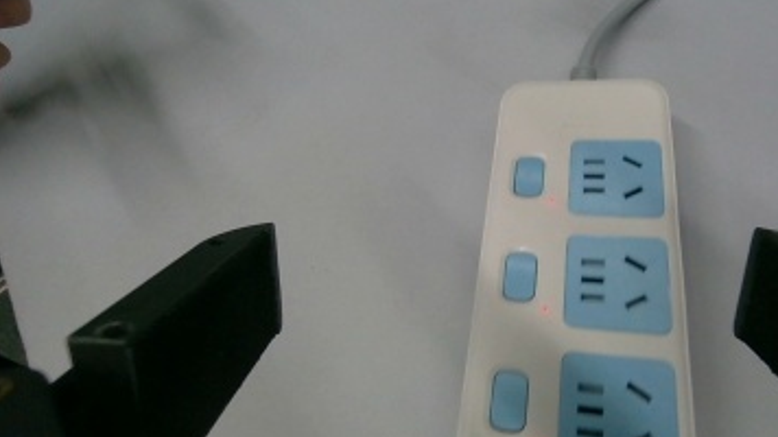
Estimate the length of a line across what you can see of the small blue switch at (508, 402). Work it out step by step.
Real size ≈ 1.7 cm
Edges: (506, 431), (512, 373)
Size in the image = √((512 - 506)² + (431 - 373)²) = 58 px
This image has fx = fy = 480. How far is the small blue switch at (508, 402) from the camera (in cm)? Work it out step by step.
Distance from the camera = focal length · real size / size in the image = 480 · 1.7 / 58 = 14.1 cm
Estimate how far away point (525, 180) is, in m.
0.19
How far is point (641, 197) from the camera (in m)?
0.17
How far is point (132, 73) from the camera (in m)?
0.33
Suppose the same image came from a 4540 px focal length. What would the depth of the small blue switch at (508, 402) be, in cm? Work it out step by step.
Distance from the camera = focal length · real size / size in the image = 4540 · 1.7 / 58 = 133.1 cm
